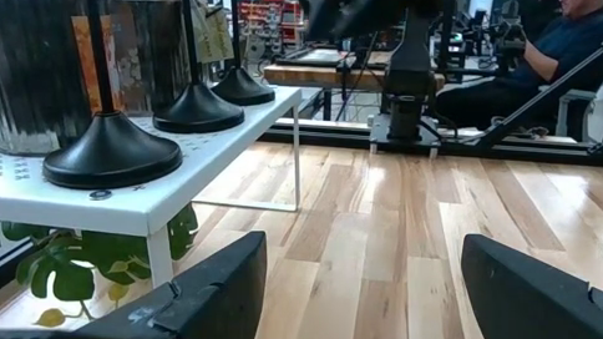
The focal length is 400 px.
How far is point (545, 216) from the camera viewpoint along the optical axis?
51.3 cm

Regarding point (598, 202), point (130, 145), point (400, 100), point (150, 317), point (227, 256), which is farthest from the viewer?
point (400, 100)

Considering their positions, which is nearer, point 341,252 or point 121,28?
point 121,28

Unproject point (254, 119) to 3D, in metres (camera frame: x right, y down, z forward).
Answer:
(-0.039, -0.043, 0.354)

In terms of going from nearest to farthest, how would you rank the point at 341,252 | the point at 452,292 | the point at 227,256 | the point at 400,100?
the point at 227,256
the point at 452,292
the point at 341,252
the point at 400,100

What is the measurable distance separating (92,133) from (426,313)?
29.8 cm

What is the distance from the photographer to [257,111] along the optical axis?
14.86 inches

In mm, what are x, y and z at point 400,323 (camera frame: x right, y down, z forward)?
(87, 134, 340)

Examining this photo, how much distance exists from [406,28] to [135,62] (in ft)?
1.55

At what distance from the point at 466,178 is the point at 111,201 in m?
0.56

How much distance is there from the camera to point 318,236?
18.76 inches

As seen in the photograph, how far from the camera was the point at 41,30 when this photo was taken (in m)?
0.24

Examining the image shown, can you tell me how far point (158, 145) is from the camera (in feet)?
0.81

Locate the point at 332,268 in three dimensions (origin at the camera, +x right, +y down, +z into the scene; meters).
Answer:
(0.032, 0.103, 0.415)

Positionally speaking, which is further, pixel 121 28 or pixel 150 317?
pixel 121 28

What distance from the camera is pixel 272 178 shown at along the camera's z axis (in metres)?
0.63

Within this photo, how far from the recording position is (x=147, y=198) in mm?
211

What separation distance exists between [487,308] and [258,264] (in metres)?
0.05

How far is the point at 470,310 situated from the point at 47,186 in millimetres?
339

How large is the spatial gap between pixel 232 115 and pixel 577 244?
420mm

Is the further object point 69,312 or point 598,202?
point 598,202

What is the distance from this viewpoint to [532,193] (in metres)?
0.58

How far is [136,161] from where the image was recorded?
0.749 ft
